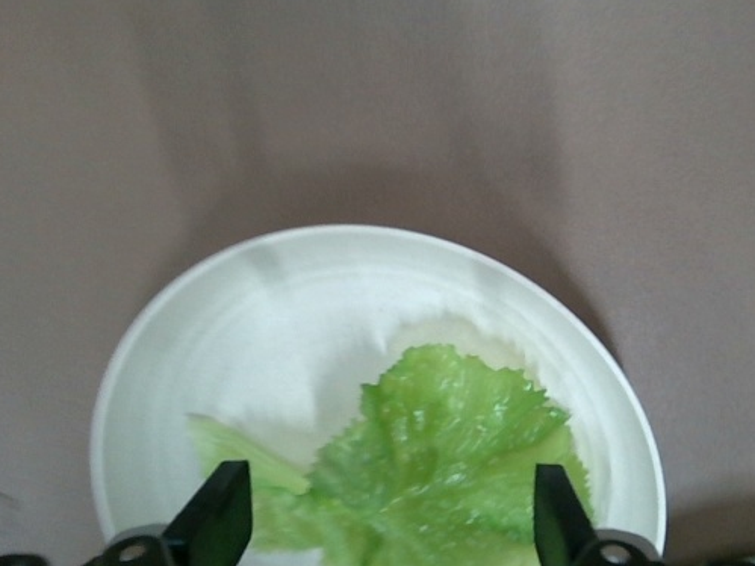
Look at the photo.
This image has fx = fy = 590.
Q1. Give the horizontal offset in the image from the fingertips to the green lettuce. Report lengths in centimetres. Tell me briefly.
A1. About 0.4 cm right.

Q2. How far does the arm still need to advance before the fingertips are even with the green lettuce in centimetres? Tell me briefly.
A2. Something like 7.1 cm.

